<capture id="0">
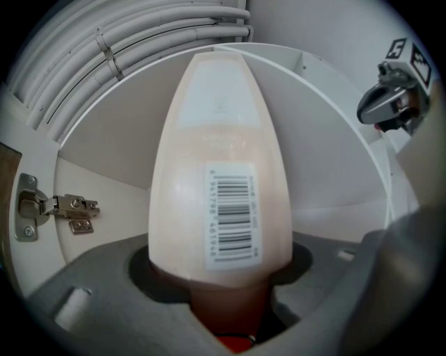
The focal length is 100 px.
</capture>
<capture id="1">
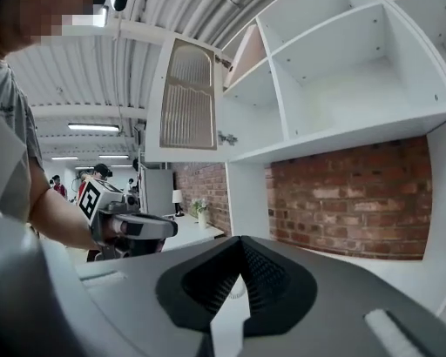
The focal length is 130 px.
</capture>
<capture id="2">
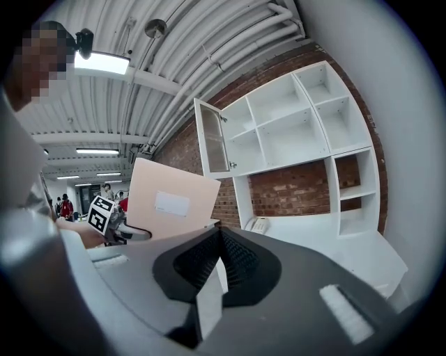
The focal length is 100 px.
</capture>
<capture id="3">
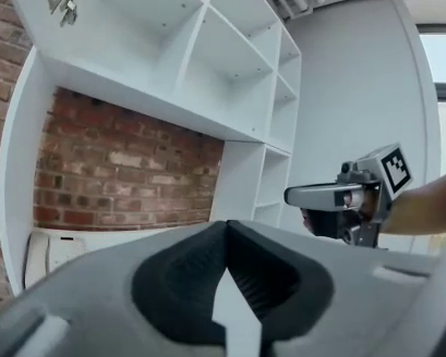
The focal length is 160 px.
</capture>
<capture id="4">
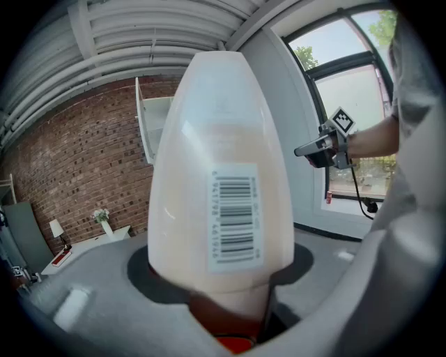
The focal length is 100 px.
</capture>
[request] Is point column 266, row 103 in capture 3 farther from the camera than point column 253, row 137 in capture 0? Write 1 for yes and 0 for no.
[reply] 1
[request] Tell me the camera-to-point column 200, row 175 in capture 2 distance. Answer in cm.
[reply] 161.0
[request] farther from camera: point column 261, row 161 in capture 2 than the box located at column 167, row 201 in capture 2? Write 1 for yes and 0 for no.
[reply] 1
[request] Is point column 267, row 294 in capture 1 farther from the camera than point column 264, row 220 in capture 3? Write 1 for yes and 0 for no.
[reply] 0
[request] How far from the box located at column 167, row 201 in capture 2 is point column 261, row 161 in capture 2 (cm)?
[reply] 86.8
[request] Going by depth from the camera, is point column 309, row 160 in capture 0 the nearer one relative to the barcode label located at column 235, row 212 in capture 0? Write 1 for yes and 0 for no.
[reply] 0
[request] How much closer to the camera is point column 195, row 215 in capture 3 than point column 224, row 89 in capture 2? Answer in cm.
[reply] 38.7
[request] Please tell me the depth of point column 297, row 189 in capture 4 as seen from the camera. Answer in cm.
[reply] 119.0
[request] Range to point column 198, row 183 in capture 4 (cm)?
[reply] 6.4
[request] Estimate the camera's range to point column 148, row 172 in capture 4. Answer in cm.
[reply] 102.4
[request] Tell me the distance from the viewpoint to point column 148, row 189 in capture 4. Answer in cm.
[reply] 102.4
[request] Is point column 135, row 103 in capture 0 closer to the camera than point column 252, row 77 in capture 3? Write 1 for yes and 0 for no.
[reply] 1
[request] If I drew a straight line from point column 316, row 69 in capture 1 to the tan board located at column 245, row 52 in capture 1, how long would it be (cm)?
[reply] 30.1
